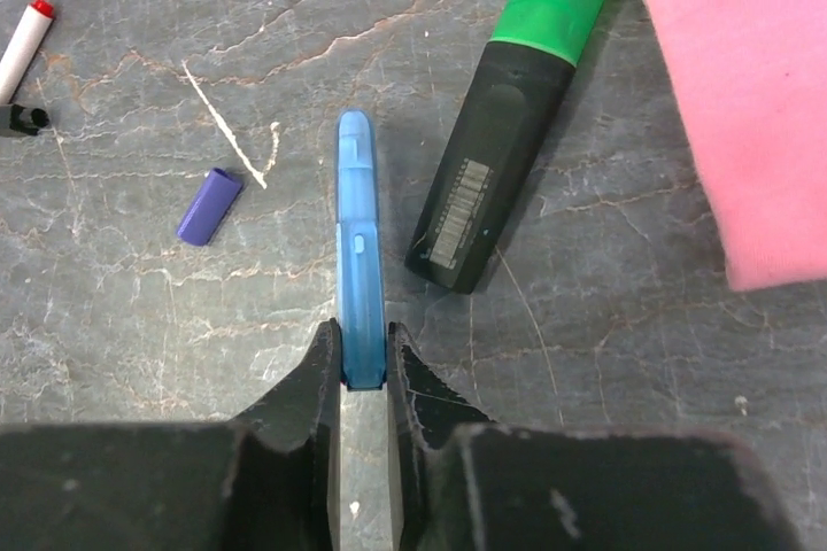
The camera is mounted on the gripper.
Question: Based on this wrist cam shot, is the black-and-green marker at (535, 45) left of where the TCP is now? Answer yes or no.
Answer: no

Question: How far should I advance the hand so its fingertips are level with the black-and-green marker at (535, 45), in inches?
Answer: 2.3 inches

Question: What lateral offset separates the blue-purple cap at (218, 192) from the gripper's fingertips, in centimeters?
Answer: left 5.7 centimeters

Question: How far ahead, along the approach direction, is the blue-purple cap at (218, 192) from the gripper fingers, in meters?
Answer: 0.063 meters

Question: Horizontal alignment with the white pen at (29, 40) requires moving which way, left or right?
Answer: left

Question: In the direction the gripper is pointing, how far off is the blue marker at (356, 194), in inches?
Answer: 1.1 inches

